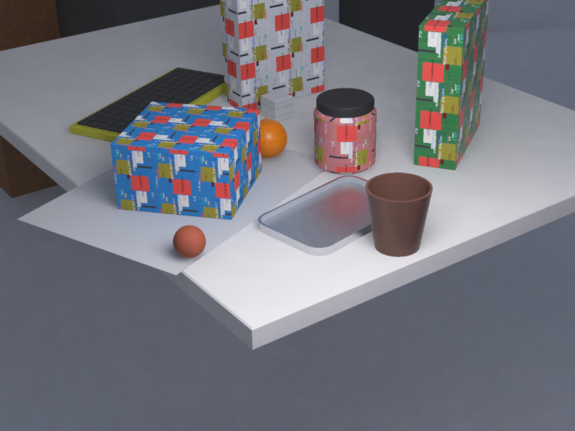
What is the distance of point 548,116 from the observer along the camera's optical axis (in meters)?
1.56

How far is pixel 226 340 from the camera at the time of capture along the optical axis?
2.49 meters

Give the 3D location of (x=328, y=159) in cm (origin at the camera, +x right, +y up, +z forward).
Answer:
(5.8, 7.9, 137.8)

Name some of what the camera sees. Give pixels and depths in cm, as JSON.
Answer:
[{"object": "box", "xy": [449, 81], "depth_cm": 133.5}, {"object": "tray", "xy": [321, 217], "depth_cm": 127.1}]

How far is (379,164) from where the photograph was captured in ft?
4.64

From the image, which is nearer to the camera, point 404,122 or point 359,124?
point 359,124

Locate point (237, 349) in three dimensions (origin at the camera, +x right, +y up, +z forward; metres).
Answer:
(-0.125, -0.335, 2.455)

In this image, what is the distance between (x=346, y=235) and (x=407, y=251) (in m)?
0.08

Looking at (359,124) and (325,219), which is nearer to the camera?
(325,219)

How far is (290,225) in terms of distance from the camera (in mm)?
1255

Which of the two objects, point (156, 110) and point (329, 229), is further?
point (156, 110)

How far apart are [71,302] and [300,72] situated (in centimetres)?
128.5

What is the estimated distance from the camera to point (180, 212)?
1.29 meters

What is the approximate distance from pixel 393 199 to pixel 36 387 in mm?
1407

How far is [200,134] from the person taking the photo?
4.214ft

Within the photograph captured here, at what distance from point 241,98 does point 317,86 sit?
149mm

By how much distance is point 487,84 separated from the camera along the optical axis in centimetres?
169.1

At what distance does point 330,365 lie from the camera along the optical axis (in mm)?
2386
